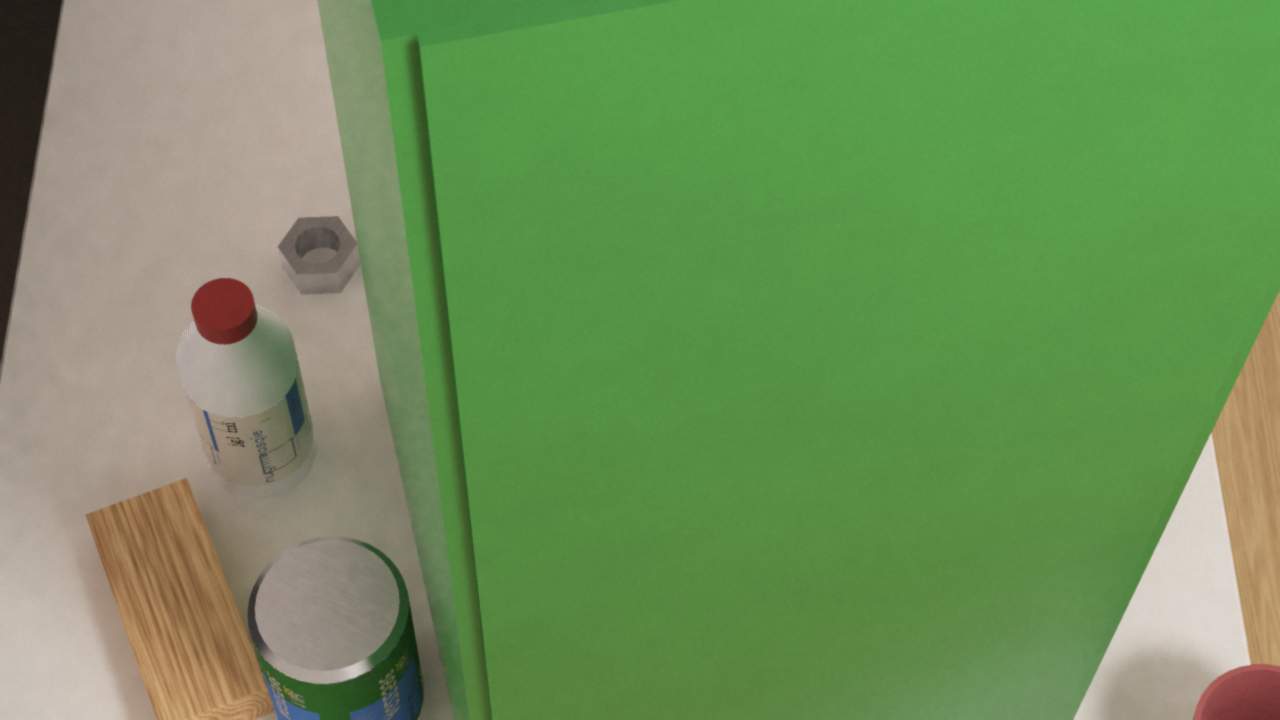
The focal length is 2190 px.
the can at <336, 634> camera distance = 996mm
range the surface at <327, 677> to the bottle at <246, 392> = 159mm
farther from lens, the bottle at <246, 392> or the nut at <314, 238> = the nut
